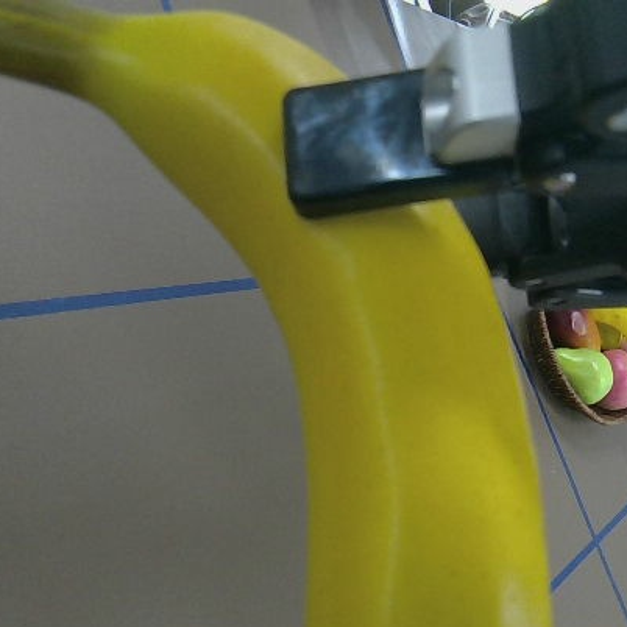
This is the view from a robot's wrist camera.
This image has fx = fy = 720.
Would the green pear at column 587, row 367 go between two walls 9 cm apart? Yes
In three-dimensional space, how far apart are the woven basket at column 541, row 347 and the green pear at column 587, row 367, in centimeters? Roughly 6.4 cm in a straight line.
